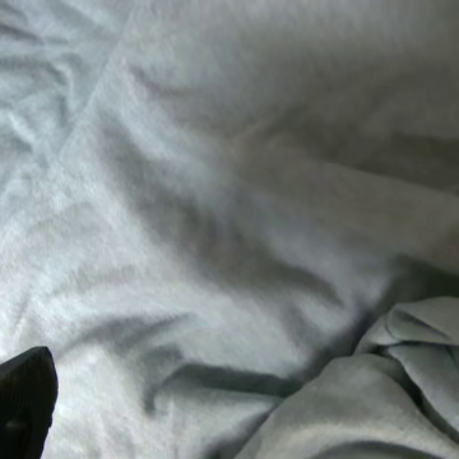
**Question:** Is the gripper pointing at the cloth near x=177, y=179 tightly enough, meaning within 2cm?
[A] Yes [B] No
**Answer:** [B] No

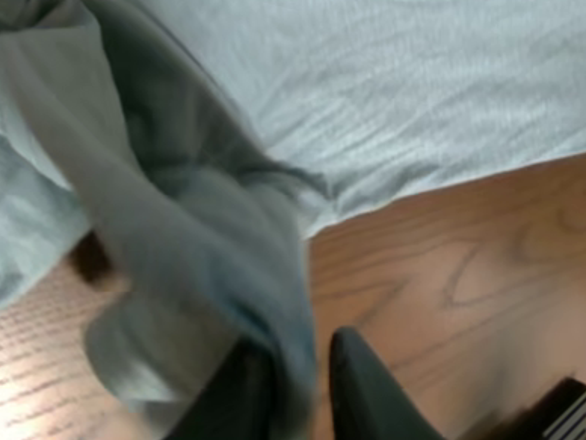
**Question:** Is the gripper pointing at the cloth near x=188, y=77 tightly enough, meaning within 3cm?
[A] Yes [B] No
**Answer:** [B] No

